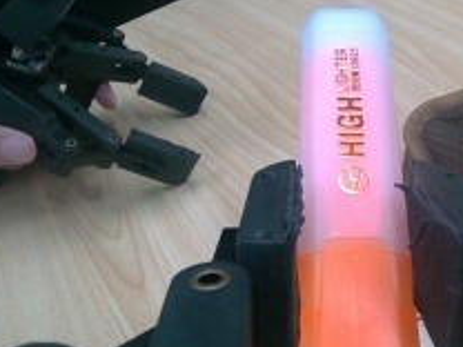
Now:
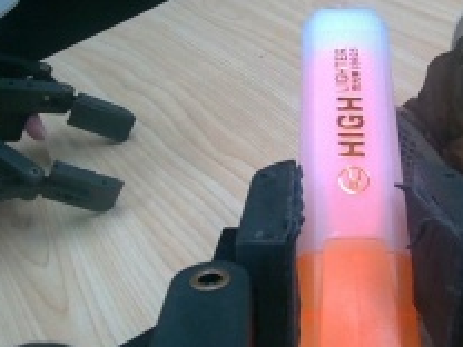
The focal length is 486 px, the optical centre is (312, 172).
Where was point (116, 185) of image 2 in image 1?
[193, 157]
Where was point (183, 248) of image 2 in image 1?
hidden
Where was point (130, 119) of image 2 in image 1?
[202, 91]
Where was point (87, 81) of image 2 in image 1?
[151, 54]
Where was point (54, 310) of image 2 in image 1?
[129, 285]
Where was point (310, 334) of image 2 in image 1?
moved
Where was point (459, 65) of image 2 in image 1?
out of view
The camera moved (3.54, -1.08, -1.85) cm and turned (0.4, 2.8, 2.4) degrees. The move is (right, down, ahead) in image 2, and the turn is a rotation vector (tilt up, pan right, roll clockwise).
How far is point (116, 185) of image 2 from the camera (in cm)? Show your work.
Same point in image 1: (193, 157)
Lens distortion: small
With the camera's turn undone = (193, 157) rotated by (-0.4, -2.8, -2.4) degrees = (167, 166)
Parallax in x = 167 - 116 = 51 px
Pixels from centre = 167 - 312 = -145 px
Depth = (focal length × move right - pixels from centre × move ahead) / parallax = (486 × 3.54 - (-145) × (-1.85)) / 51 = (1720.44 - 268.25) / 51 = 1452.19 / 51 = 28.5 cm
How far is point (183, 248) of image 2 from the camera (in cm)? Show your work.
Same point in image 1: hidden, so can't triangulate
Depth ≈ 26.6 cm
